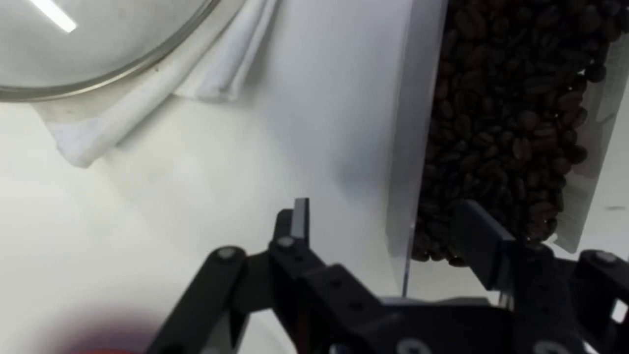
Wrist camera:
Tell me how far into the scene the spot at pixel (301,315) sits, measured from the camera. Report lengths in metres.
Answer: 0.104 m
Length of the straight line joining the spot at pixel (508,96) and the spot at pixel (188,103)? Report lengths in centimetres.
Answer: 15.5 cm
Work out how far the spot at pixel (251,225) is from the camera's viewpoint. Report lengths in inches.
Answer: 8.5 in
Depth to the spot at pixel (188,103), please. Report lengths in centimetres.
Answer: 18.4 cm
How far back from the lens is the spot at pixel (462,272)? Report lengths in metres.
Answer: 0.234 m
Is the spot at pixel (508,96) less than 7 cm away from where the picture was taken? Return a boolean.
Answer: false
